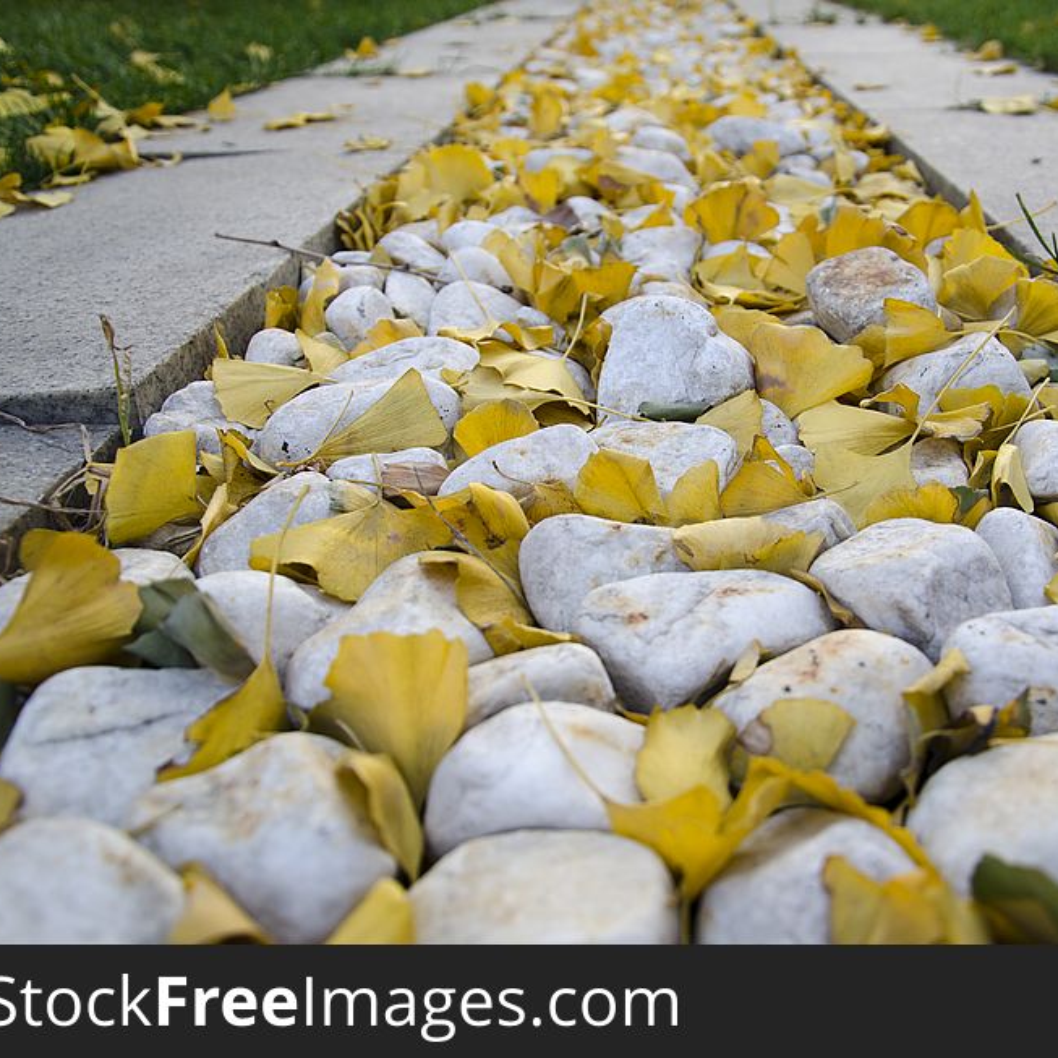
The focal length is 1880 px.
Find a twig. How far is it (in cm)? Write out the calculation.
Location: (315, 253)
Endpoints: (213, 234), (433, 276)
Span in the image = √((433 − 213)² + (276 − 234)²) = 224 px
Actual span ≈ 10.7 cm
Distance from the camera = focal length × actual span / span in the image = 1880 × 10.7 / 224 = 89.8 cm
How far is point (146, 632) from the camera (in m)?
0.538
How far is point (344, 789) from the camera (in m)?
0.482
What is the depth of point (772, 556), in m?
0.587
